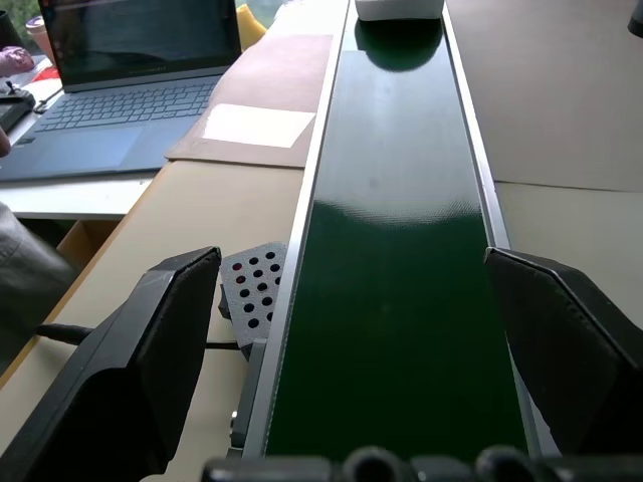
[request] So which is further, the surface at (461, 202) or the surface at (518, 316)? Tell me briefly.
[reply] Farther: the surface at (461, 202)
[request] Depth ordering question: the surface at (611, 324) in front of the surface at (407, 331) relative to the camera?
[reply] Yes
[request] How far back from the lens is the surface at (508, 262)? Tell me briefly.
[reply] Approximately 91mm.
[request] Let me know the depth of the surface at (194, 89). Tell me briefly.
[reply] Approximately 573mm.
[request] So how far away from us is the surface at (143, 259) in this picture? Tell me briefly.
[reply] I'd estimate 262mm.
